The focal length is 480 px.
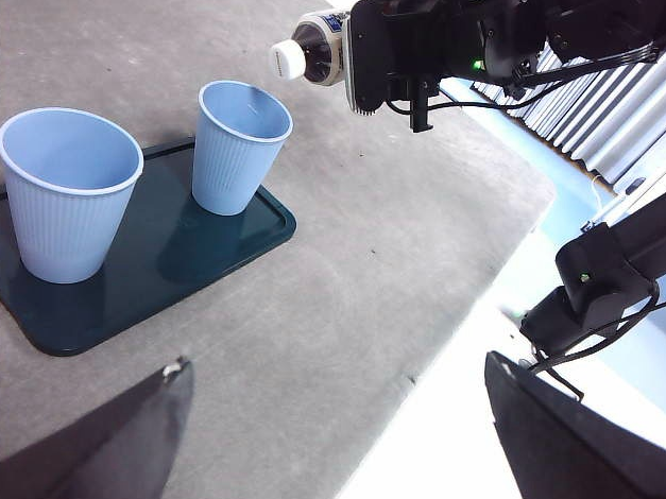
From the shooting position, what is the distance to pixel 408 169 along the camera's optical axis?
2.343 ft

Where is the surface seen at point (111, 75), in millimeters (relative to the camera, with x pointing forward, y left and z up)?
(558, 253, 198)

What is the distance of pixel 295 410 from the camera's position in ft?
1.252

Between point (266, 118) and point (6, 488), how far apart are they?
0.426 metres

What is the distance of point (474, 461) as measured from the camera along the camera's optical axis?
0.418 m

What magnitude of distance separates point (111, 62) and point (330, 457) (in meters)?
0.503

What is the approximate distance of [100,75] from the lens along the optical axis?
1.805 feet

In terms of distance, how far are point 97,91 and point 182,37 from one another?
0.201 metres

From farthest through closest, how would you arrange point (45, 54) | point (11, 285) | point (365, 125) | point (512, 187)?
1. point (512, 187)
2. point (365, 125)
3. point (45, 54)
4. point (11, 285)

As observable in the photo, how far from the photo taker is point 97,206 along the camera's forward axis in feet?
1.007

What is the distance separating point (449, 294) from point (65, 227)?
0.400 metres

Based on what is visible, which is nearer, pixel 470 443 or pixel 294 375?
pixel 294 375

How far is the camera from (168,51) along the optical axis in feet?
2.103

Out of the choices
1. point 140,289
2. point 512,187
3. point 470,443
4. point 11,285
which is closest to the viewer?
point 11,285

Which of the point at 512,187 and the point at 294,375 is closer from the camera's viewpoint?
the point at 294,375

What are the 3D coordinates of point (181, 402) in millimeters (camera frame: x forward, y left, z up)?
(113, 35, -36)

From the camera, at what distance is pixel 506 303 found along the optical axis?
593 millimetres

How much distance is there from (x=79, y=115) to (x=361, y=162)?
0.397m

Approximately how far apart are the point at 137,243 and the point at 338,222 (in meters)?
0.228

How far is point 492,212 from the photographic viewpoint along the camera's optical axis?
28.84 inches

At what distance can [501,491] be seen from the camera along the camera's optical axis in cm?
40.9

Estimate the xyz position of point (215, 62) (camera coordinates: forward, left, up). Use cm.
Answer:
(67.6, 16.3, 26.0)

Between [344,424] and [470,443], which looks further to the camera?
[470,443]
